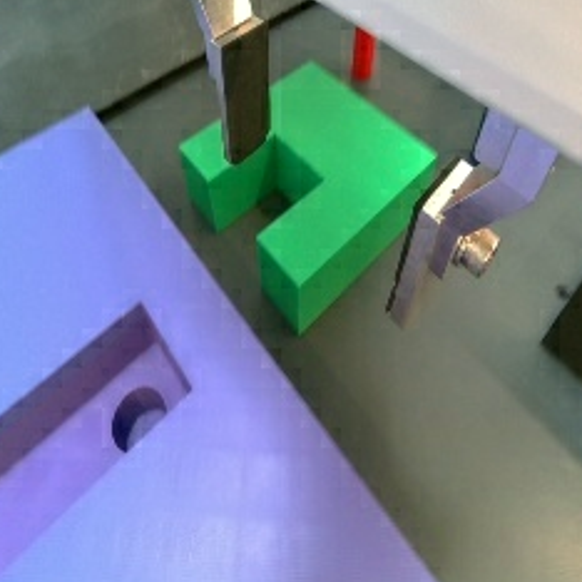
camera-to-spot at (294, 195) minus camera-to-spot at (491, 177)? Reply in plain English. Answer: Looks like 13.4 cm.
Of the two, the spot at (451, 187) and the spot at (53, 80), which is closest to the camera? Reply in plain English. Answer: That would be the spot at (451, 187).
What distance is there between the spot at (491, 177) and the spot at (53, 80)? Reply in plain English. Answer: Roughly 27.3 cm.
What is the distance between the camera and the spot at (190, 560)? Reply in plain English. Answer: Looks like 9.8 cm.
